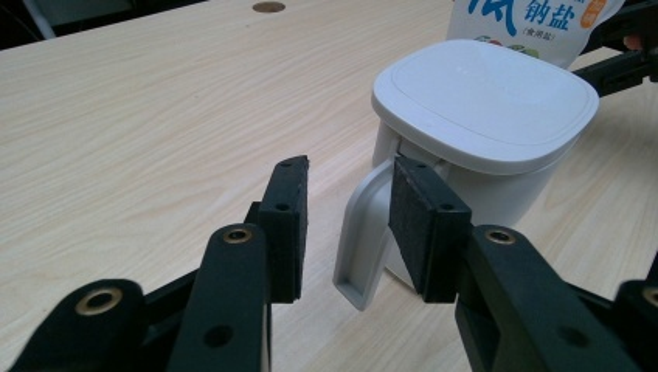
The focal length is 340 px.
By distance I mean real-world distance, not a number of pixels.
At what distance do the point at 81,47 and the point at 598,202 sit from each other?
546 mm

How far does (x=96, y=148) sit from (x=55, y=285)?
0.410ft

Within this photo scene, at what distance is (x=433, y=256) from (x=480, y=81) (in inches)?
3.58

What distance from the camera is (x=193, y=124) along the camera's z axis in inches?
11.77

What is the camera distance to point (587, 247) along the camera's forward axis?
223 mm

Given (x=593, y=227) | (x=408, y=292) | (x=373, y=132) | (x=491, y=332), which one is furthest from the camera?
(x=373, y=132)

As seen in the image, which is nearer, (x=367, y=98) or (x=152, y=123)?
(x=152, y=123)

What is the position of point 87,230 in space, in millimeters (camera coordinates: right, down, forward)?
(-158, 29, 219)

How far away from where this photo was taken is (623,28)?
263 millimetres

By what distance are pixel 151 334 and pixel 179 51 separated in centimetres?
40.5

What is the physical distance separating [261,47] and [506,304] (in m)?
0.41

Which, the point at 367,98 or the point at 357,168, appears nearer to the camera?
the point at 357,168

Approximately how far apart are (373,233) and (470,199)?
0.04m

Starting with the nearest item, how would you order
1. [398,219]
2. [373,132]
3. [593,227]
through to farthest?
[398,219], [593,227], [373,132]

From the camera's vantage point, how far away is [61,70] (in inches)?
14.07

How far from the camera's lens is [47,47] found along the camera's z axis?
0.39 meters

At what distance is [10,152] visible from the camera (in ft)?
0.88

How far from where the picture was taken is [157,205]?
0.23 meters

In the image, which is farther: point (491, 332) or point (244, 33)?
point (244, 33)

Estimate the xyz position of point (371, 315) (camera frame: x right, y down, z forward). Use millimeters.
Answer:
(24, 72, 187)

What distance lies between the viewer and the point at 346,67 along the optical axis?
0.38m

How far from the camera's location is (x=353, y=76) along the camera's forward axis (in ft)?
1.20

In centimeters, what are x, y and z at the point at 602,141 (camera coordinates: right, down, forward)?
(24.9, -4.1, 30.4)
